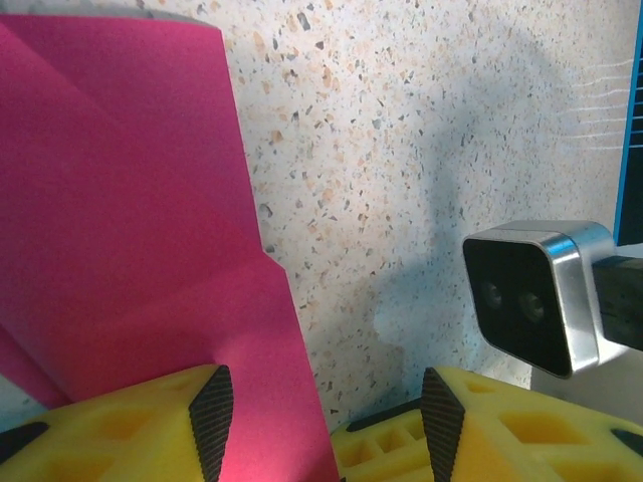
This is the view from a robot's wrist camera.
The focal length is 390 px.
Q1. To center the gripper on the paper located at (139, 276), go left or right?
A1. left

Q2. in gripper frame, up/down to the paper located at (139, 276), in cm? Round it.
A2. up 3

